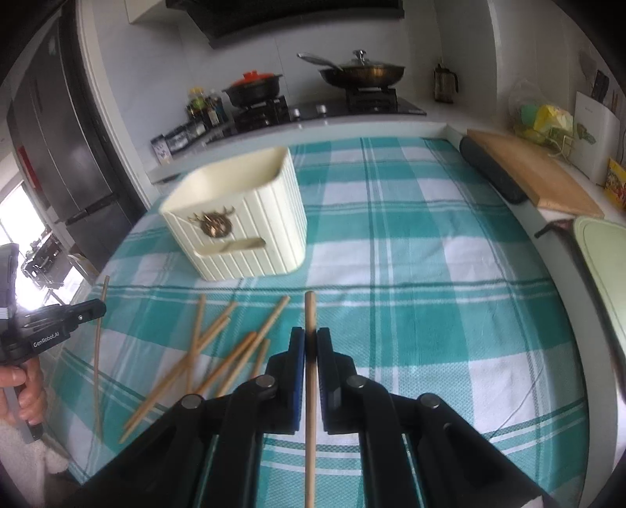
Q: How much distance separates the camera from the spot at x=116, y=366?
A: It's about 24.9 cm away.
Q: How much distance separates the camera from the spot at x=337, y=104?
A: It's about 78.7 cm away.
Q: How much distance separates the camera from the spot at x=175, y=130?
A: It's about 73.9 cm away.
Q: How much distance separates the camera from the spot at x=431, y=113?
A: It's about 58.8 cm away.
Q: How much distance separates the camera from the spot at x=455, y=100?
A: It's about 71.5 cm away.
